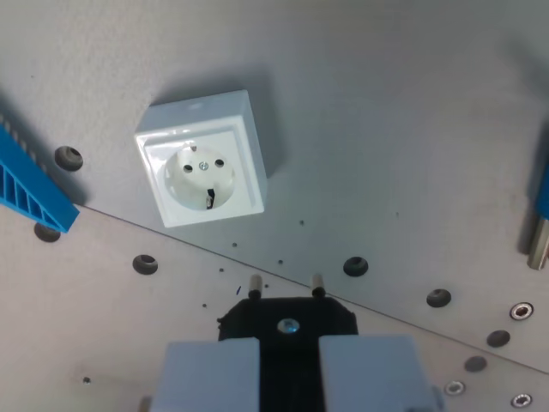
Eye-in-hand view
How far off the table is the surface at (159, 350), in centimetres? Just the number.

0.0

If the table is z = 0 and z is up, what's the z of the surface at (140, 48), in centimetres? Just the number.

0.0

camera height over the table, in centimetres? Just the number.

31.4

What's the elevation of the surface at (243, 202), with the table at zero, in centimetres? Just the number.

5.1

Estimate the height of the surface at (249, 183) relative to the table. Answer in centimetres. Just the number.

4.9

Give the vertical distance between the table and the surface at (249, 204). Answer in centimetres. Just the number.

5.0

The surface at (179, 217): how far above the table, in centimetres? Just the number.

4.9

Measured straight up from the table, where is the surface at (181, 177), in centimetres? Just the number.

3.6

